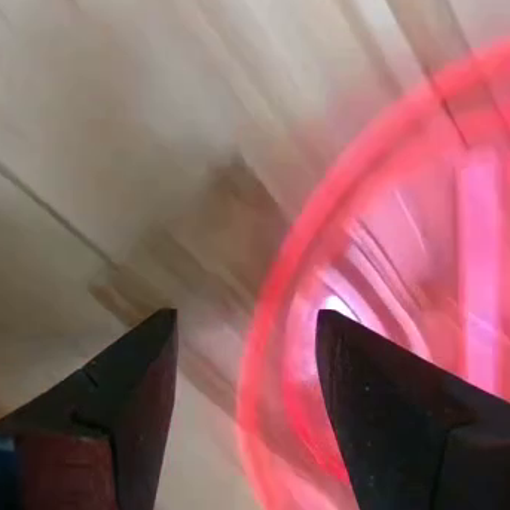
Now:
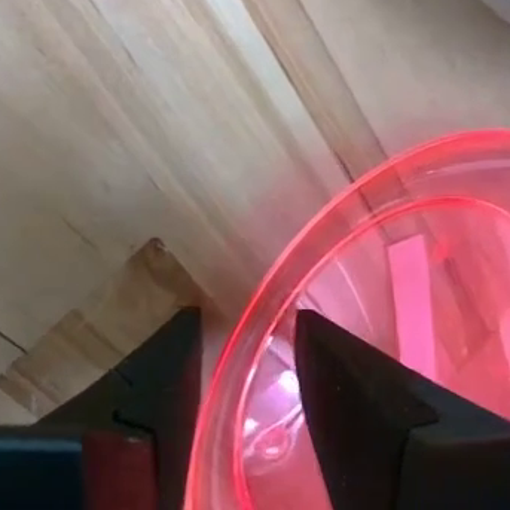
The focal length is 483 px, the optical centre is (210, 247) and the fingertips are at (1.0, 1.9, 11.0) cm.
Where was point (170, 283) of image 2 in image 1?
[250, 198]
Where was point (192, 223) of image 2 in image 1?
[271, 136]
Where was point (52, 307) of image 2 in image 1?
[139, 219]
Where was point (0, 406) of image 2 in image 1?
[95, 310]
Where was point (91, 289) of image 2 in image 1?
[177, 205]
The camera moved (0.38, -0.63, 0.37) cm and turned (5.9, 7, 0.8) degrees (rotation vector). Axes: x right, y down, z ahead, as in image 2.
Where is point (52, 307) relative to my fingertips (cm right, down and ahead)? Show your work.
Same point in image 1: (139, 219)
Lens distortion: small
Without the rotation = (139, 219) rotated by (-5.9, -7, -0.8) degrees = (77, 270)
Disparity in y = 270 - 307 = -37 px
Pixels from centre = 270 - 247 = 23 px
Depth = (focal length * move down - pixels from centre * move ahead) / disparity = (483 * (-0.63) - 23 * 0.37) / (-37) = (-304.29 - 8.51) / (-37) = -312.8 / (-37) = 8.5 cm
Right of the camera = (x - centre x) * depth / focal length = (52 - 210) * 8.5 / 483 = -2.8 cm
Down from the camera = (y - centre y) * depth / focal length = (307 - 247) * 8.5 / 483 = 1.1 cm
Offset = (right, down, depth) - fingertips = (-2.8, 1.1, 8.5) - (1.0, 1.9, 11.0) = (-3.8, -0.8, -2.5) cm
Would closing now pinch that exact spot? maybe
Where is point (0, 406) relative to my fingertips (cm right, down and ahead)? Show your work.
Same point in image 1: (95, 310)
Lens distortion: small
Without the rotation = (95, 310) rotated by (-5.9, -7, -0.8) degrees = (29, 367)
Disparity in y = 367 - 406 = -39 px
Pixels from centre = 367 - 247 = 120 px
Depth = (focal length * move down - pixels from centre * move ahead) / disparity = (483 * (-0.63) - 120 * 0.37) / (-39) = (-304.29 - 44.4) / (-39) = -348.69 / (-39) = 8.9 cm
Right of the camera = (x - centre x) * depth / focal length = (0 - 210) * 8.9 / 483 = -3.9 cm
Down from the camera = (y - centre y) * depth / focal length = (406 - 247) * 8.9 / 483 = 2.9 cm
Offset = (right, down, depth) - fingertips = (-3.9, 2.9, 8.9) - (1.0, 1.9, 11.0) = (-4.9, 1.0, -2.1) cm
Would closing now pinch that exact spot? maybe
